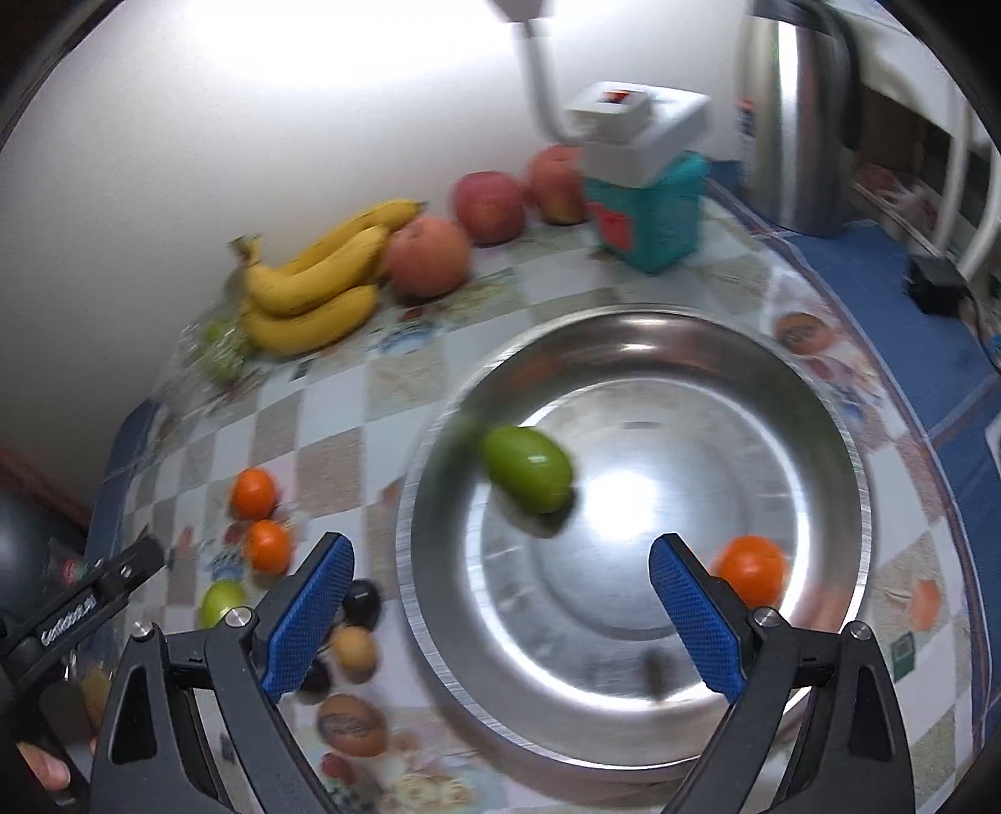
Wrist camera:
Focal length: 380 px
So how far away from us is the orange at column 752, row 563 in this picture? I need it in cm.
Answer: ~12.5 cm
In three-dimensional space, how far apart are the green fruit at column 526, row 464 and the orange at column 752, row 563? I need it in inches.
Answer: ~4.4 in
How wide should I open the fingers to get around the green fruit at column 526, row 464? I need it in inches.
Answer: ~1.3 in
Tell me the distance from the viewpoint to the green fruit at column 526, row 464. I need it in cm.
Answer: ~17.7 cm
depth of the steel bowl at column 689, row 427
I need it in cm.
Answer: ~19.4 cm
